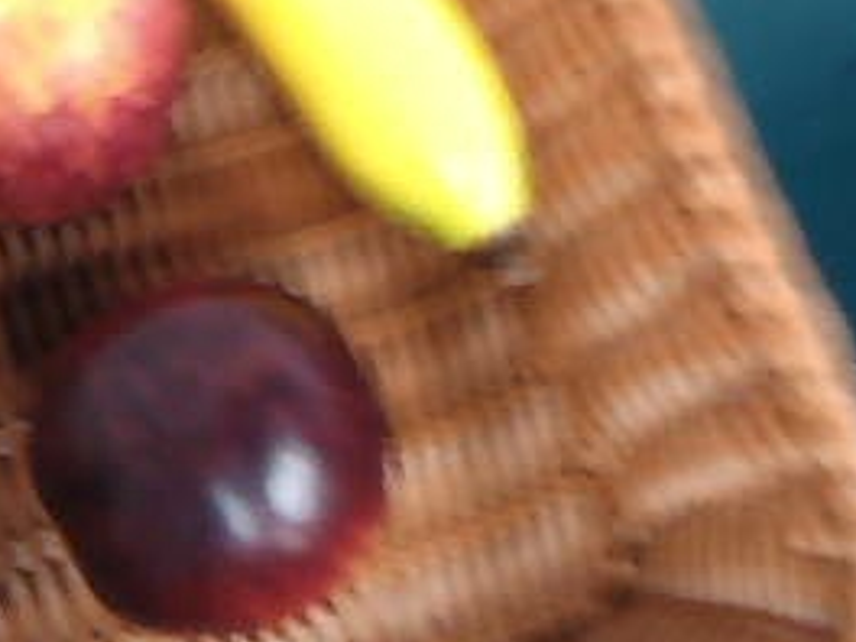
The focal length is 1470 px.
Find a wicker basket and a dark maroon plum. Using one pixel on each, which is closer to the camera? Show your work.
Wicker basket: at (624, 624), depth: about 28.4 cm
Dark maroon plum: at (205, 429), depth: about 22.8 cm
Depths: 22.8 < 28.4
Answer: dark maroon plum
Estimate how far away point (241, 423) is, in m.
0.230
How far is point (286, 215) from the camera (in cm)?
30.3
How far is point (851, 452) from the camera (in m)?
0.257
